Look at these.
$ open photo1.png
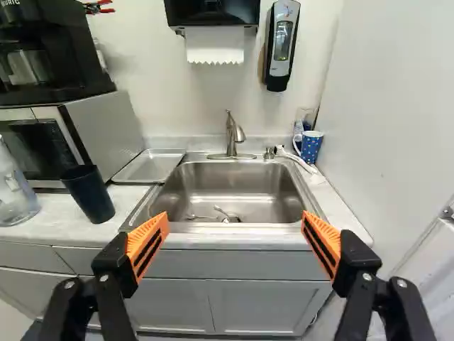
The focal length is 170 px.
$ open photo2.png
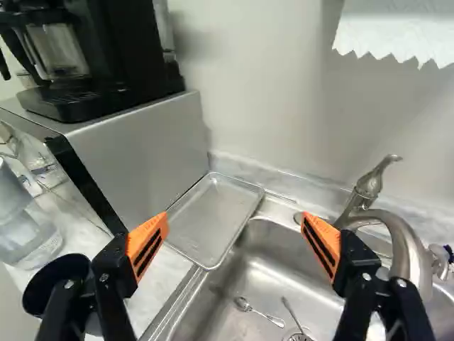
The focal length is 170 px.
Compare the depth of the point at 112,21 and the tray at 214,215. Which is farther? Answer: The tray at 214,215
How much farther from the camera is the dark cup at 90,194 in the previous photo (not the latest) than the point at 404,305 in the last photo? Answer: 13.8 inches
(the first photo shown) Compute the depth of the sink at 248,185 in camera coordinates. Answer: 32.9 inches
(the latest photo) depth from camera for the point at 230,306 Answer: 19.6 inches
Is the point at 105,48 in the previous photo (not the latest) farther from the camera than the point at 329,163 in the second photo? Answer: Yep
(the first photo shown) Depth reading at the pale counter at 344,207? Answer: 21.1 inches
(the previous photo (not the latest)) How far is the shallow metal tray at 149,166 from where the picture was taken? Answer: 30.5 inches
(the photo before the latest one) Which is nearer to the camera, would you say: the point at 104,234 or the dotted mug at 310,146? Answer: The point at 104,234
